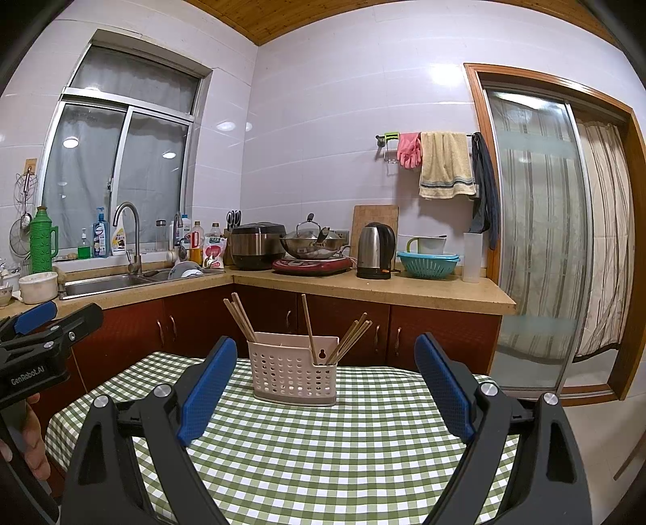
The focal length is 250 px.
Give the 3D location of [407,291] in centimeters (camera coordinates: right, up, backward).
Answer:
(26.4, -6.2, -76.6)

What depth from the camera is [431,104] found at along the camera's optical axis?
108.6 cm

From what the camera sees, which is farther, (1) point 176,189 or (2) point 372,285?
(1) point 176,189

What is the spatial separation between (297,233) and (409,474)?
0.978m

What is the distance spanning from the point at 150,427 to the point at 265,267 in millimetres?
1216

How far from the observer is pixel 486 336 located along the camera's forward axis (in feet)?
2.099

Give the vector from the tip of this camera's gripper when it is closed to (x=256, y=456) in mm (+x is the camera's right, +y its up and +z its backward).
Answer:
(-118, -273, -190)

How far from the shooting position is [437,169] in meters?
1.072

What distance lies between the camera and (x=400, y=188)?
1.255 meters

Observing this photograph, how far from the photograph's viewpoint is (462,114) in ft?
3.325

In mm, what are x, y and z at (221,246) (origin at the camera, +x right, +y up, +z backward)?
(-590, 145, -1322)

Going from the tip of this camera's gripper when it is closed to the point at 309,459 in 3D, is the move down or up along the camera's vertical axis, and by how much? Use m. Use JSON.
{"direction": "down", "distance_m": 0.273}

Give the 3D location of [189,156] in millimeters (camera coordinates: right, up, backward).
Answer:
(-964, 822, -1425)

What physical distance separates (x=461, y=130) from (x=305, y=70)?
4.067 feet

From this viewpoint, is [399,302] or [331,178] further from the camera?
[331,178]

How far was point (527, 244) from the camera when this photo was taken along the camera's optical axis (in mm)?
1144

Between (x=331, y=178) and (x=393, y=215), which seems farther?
(x=331, y=178)

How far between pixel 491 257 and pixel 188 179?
75.25 inches

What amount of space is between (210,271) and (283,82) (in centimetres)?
155.9

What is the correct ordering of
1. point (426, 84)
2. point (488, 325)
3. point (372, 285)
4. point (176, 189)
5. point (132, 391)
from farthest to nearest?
point (176, 189) → point (426, 84) → point (372, 285) → point (488, 325) → point (132, 391)

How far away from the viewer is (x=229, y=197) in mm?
1708

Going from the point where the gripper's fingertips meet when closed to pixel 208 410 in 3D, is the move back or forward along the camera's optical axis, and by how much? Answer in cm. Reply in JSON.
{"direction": "back", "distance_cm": 5.0}

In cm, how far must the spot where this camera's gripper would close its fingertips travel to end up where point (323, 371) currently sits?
37.5

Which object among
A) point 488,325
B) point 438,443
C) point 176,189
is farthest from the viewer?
point 176,189

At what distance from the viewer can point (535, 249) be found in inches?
43.94

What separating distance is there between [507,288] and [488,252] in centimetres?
41.5

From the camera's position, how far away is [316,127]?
144.1 centimetres
